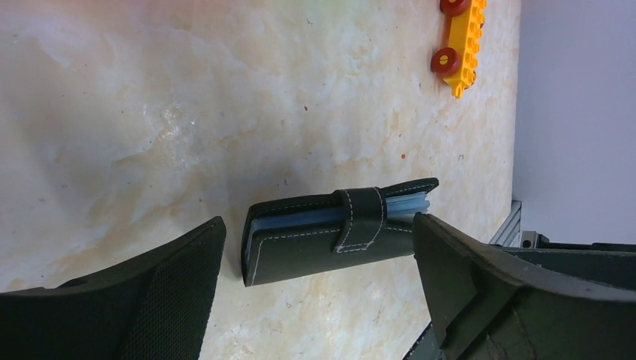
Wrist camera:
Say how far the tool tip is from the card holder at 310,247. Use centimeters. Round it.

around 2 cm

